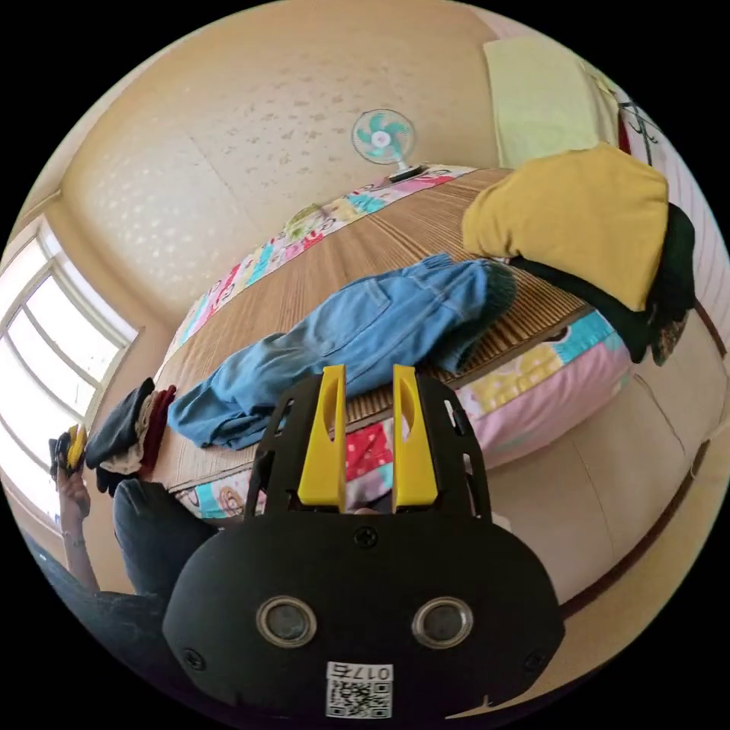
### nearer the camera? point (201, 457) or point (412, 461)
Point (412, 461)

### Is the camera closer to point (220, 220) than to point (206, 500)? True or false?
False

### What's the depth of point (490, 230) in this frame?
About 264 millimetres

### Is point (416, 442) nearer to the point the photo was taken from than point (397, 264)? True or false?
True

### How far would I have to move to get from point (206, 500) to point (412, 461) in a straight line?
About 432 millimetres

